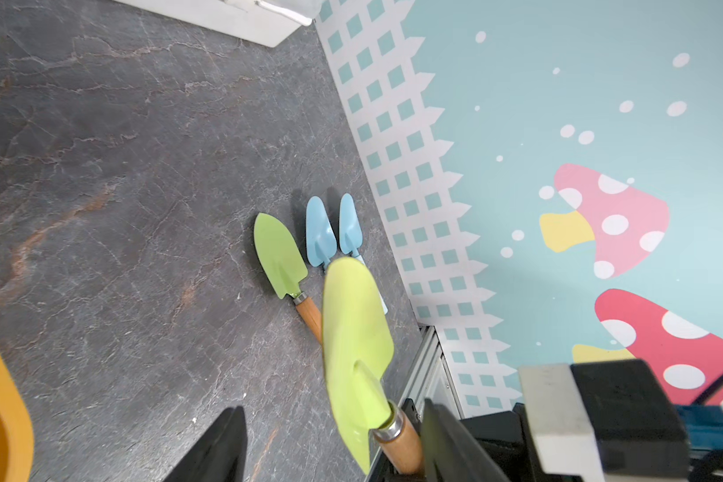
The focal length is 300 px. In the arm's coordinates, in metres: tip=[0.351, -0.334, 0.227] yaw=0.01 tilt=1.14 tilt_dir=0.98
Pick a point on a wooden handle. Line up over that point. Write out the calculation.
Wooden handle: at (306, 308)
Where the gripper would land: (110, 402)
Gap right in the image ≈ 0.184 m
Gap up in the image ≈ 0.093 m
Image right, in the arm's axes = (cos(yaw), sin(yaw)) = (cos(0.01), sin(0.01)) = (1.000, 0.010)
Image up, in the arm's axes = (-sin(yaw), cos(yaw)) = (-0.010, 1.000)
Move = gap right * image right + gap up * image up = 0.184 * (1.000, 0.010) + 0.093 * (-0.010, 1.000) = (0.183, 0.095) m
New position = tip + move = (0.351, -0.334) + (0.183, 0.095) = (0.534, -0.239) m
Distance to move = sqrt(0.183^2 + 0.095^2) = 0.206 m
Lined up to begin with (within 0.02 m)? 0.206 >= 0.02, so no
